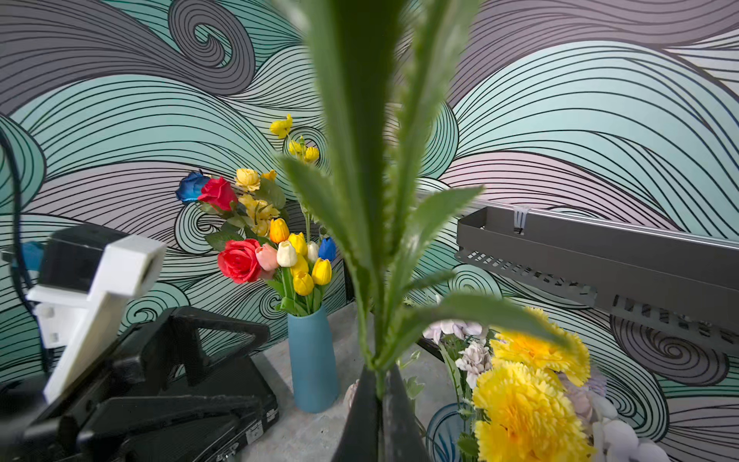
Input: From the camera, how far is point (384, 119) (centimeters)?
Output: roughly 7.3 centimeters
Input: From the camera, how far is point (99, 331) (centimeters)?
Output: roughly 15.4 centimeters
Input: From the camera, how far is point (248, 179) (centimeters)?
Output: roughly 56.2 centimeters
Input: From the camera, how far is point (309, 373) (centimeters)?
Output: roughly 52.5 centimeters
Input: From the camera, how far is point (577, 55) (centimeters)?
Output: roughly 38.5 centimeters
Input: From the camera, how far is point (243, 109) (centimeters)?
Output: roughly 59.6 centimeters
